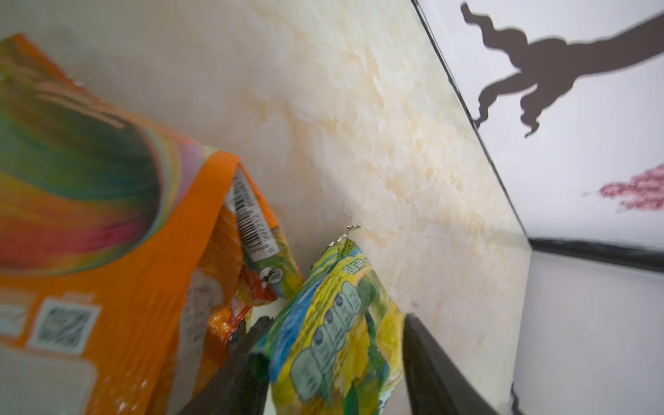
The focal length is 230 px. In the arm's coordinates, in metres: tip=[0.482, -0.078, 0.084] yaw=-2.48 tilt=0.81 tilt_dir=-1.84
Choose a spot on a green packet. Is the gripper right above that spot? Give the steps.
Green packet: pixel (330, 344)
Spot straight below the gripper: (262, 282)
Offset right in the image ≈ -0.011 m (measured in the arm's xy plane; from this camera angle, the point appears right of the landing spot)
Offset up in the image ≈ 0.004 m
Image right, in the arm's axes = (cos(yaw), sin(yaw)) = (cos(-2.48), sin(-2.48)) = (-0.789, -0.614)
Image up, in the arm's axes = (-sin(yaw), cos(yaw)) = (0.614, -0.789)
Move = offset right · image right + offset up · image up = -0.011 · (-0.789, -0.614) + 0.004 · (0.614, -0.789) = (0.011, 0.004) m
New position = tip + move = (0.482, -0.078) + (0.011, 0.004) = (0.493, -0.074) m
Length of the move = √(0.011² + 0.004²) = 0.012 m
Lined up (within 0.02 m)? 0.012 < 0.02, so yes
